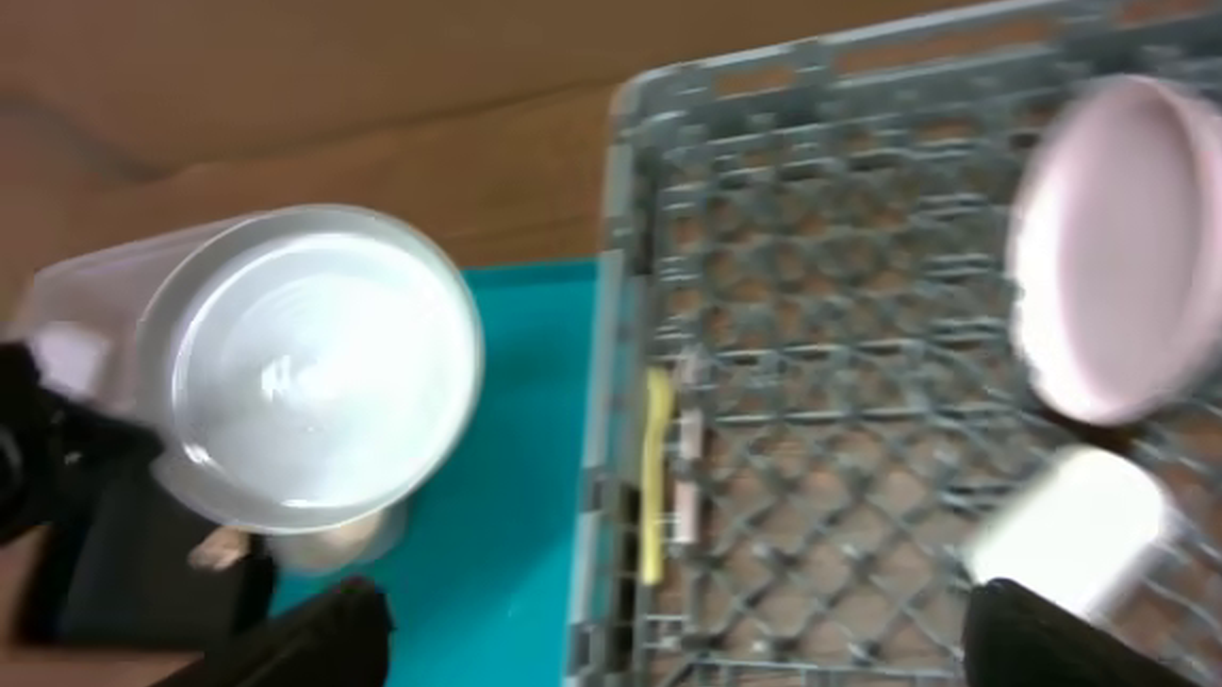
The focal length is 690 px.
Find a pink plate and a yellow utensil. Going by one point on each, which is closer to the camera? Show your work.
Pink plate: at (1137, 207), depth ≈ 36.8 cm
Yellow utensil: at (661, 383), depth ≈ 52.1 cm
Depths: 36.8 < 52.1
Answer: pink plate
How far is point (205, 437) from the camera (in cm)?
37.8
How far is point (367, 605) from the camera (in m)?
0.09
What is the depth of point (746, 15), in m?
0.64
